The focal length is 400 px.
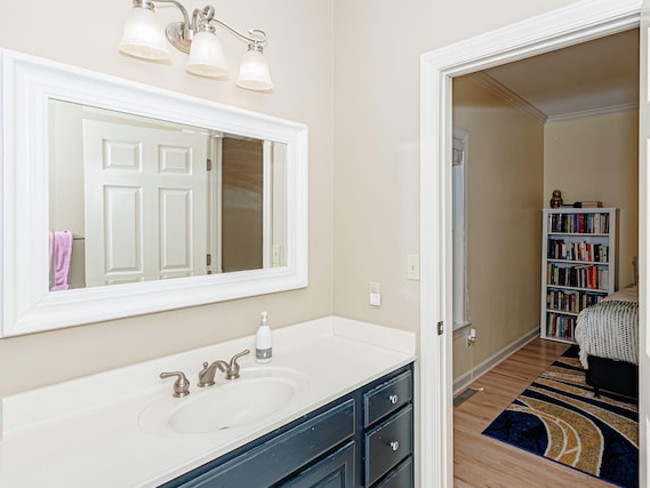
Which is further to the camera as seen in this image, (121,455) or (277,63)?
(277,63)

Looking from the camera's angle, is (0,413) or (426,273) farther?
(426,273)

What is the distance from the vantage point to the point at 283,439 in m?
1.22

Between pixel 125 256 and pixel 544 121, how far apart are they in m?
5.31

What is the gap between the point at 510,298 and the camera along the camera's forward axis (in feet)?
14.0

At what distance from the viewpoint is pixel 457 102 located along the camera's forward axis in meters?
3.15

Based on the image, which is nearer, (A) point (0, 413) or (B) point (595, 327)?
(A) point (0, 413)

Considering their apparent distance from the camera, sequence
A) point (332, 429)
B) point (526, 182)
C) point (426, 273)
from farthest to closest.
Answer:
point (526, 182)
point (426, 273)
point (332, 429)

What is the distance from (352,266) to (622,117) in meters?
4.46

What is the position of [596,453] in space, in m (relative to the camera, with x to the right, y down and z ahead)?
(1.61, 1.24, 2.39)

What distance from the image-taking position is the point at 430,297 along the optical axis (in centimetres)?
176

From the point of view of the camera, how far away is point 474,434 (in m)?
2.63

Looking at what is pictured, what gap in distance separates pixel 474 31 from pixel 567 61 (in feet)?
7.80

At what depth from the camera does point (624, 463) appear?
2.28 m

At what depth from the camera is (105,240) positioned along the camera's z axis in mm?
1348

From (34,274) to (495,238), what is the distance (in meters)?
3.69

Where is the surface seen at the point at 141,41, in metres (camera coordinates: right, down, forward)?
(-0.58, -0.63, 1.26)

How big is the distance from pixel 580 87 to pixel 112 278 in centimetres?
452

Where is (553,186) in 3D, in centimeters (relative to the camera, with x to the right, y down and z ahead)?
(292, -73, 514)

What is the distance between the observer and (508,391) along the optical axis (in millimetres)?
3292

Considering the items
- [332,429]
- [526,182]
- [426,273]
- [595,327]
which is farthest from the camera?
[526,182]

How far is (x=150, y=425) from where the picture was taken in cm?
120

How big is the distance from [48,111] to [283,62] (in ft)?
3.34
